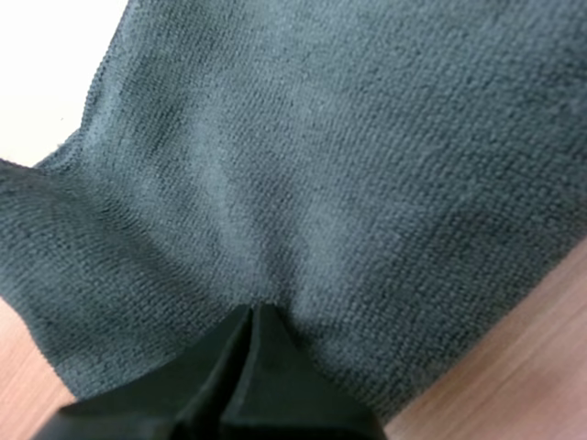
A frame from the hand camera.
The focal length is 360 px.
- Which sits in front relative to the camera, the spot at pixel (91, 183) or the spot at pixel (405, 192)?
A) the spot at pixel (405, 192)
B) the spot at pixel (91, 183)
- A) the spot at pixel (405, 192)
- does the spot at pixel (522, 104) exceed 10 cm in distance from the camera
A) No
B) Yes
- A) No
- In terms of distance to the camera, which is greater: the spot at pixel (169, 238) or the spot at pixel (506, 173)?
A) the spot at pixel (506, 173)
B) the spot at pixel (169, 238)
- B) the spot at pixel (169, 238)
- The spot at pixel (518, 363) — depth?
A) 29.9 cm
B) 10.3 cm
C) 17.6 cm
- B) 10.3 cm
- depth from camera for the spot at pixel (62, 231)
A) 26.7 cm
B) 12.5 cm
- B) 12.5 cm
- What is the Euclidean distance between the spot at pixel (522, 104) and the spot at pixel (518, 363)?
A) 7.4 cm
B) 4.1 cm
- A) 7.4 cm
